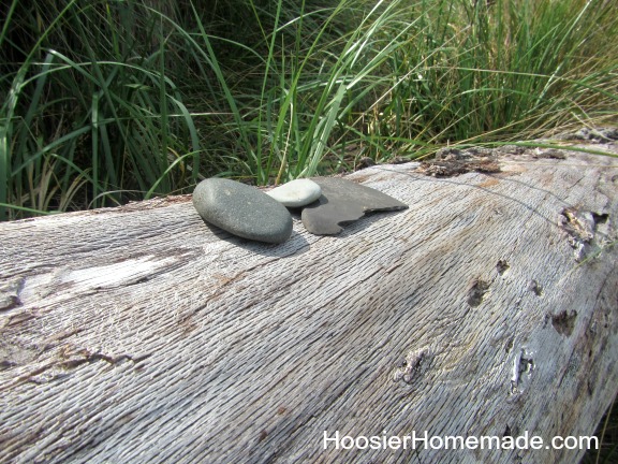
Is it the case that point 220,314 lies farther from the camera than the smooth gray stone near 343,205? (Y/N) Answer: N
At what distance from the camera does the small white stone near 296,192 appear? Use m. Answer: 0.640 m
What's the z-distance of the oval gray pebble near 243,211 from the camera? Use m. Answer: 0.583 m
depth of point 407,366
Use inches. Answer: 20.2 in
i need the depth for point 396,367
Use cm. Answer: 51.0 cm
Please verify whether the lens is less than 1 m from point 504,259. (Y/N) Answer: Y
